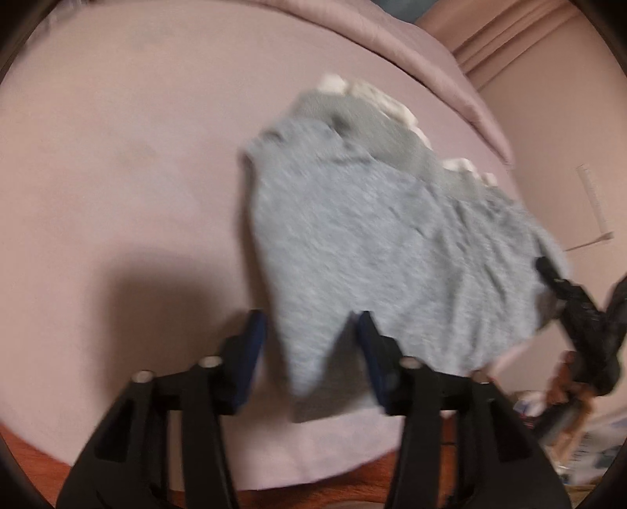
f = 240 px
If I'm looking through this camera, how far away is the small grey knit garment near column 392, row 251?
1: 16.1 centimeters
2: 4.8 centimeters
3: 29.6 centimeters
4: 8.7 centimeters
1: 16.1 centimeters
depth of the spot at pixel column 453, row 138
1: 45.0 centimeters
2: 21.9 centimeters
1: 45.0 centimeters
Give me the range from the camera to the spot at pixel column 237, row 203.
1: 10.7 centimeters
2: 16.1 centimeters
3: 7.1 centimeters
2: 16.1 centimeters
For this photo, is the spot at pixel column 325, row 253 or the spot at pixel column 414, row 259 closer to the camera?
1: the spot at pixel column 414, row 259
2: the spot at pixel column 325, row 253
2: the spot at pixel column 325, row 253
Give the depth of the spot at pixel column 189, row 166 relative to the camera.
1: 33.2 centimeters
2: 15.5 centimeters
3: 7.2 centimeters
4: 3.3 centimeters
2: 15.5 centimeters
